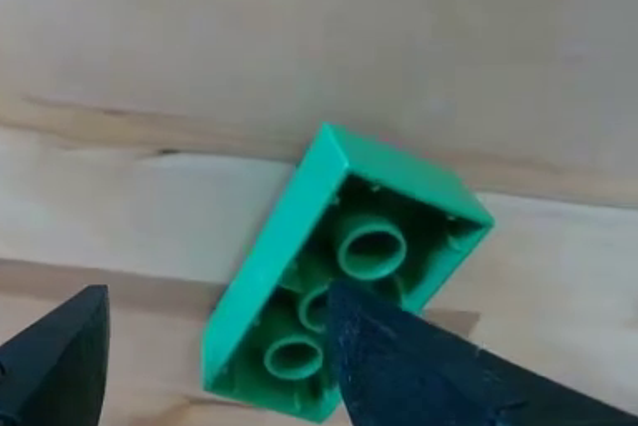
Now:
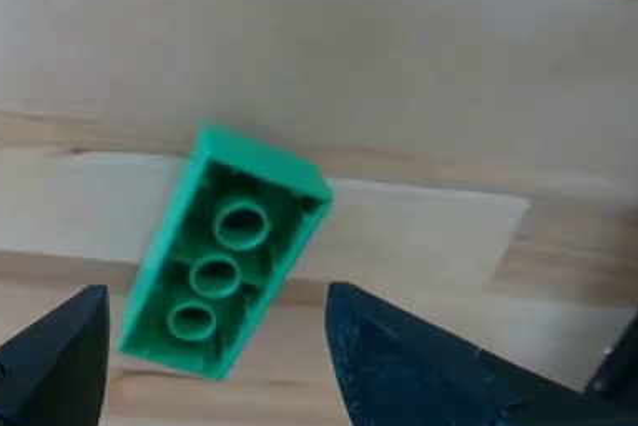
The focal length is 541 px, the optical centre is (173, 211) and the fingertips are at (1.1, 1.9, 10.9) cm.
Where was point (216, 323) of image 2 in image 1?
[322, 361]
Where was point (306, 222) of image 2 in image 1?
[455, 249]
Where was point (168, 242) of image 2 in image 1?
[280, 266]
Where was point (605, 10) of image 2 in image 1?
out of view
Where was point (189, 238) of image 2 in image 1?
[305, 263]
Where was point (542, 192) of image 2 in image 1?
out of view
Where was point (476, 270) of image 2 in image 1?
[624, 302]
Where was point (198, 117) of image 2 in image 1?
[318, 119]
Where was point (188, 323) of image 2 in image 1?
[287, 359]
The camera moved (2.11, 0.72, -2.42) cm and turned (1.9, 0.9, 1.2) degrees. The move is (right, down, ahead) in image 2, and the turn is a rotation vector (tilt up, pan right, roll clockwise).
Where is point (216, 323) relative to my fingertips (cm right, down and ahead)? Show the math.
Same point in image 1: (322, 361)
Lens distortion: small
Without the rotation = (322, 361) rotated by (-1.9, -0.9, -1.2) degrees = (318, 377)
Shift in x = 318 - 216 = 102 px
Pixels from centre = 318 - 173 = 145 px
Depth = (focal length * move right - pixels from centre * move ahead) / shift = (541 * 2.11 - 145 * (-2.42)) / 102 = (1141.51 - (-350.9)) / 102 = 1492.41 / 102 = 14.6 cm
Right of the camera = (x - centre x) * depth / focal length = (216 - 173) * 14.6 / 541 = 1.2 cm
Down from the camera = (y - centre y) * depth / focal length = (323 - 211) * 14.6 / 541 = 3.0 cm
From the fingertips = (right, down, depth) - fingertips = (1.2, 3.0, 14.6) - (1.1, 1.9, 10.9) = (0.1, 1.1, 3.7) cm
Between the fingers? no
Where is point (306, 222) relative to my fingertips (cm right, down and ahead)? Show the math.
Same point in image 1: (455, 249)
Lens distortion: small
Without the rotation = (455, 249) rotated by (-1.9, -0.9, -1.2) degrees = (446, 261)
Shift in x = 446 - 306 = 140 px
Pixels from centre = 446 - 173 = 273 px
Depth = (focal length * move right - pixels from centre * move ahead) / shift = (541 * 2.11 - 273 * (-2.42)) / 140 = (1141.51 - (-660.66)) / 140 = 1802.17 / 140 = 12.9 cm
Right of the camera = (x - centre x) * depth / focal length = (306 - 173) * 12.9 / 541 = 3.2 cm
Down from the camera = (y - centre y) * depth / focal length = (222 - 211) * 12.9 / 541 = 0.3 cm
From the fingertips = (right, down, depth) - fingertips = (3.2, 0.3, 12.9) - (1.1, 1.9, 10.9) = (2.1, -1.6, 2.0) cm
Between the fingers? no
